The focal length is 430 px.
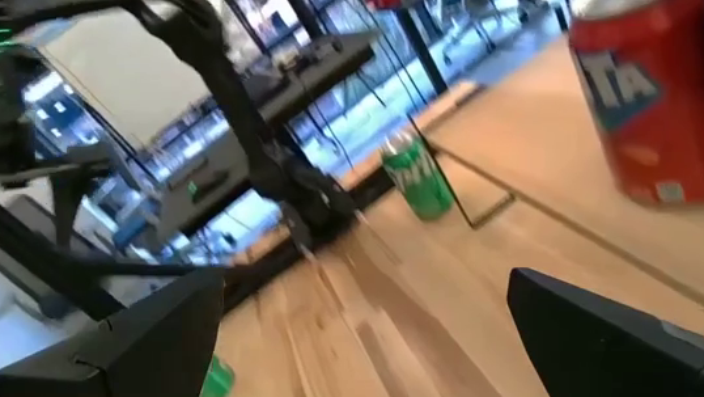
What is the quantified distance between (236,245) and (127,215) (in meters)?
0.76

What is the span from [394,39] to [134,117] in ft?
6.53

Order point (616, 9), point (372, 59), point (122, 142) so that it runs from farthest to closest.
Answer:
point (122, 142)
point (372, 59)
point (616, 9)

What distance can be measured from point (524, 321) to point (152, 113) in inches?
133.04

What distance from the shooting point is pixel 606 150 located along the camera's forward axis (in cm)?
25.1

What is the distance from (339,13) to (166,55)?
4.335 ft

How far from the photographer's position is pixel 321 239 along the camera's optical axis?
0.73m

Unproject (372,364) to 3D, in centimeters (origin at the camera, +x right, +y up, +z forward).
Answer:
(2.2, -18.7, 47.1)

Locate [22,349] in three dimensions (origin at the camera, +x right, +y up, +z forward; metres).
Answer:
(-2.104, -0.961, 2.579)

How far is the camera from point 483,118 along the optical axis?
0.44m

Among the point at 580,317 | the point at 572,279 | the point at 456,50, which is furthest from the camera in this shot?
the point at 456,50

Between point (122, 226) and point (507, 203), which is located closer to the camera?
point (507, 203)

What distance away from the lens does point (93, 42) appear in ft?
9.26

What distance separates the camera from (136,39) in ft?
9.37

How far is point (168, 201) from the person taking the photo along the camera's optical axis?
4.174ft

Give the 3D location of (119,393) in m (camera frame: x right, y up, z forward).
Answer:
(-0.034, -0.029, 0.060)

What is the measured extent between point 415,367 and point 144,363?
0.41 m

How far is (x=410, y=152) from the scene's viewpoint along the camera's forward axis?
54.7cm

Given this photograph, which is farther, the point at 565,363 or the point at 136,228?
the point at 136,228

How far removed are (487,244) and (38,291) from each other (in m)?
2.99

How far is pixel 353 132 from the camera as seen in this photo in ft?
11.03

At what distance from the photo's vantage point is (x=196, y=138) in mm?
3151

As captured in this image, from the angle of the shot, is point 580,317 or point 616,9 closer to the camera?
point 580,317
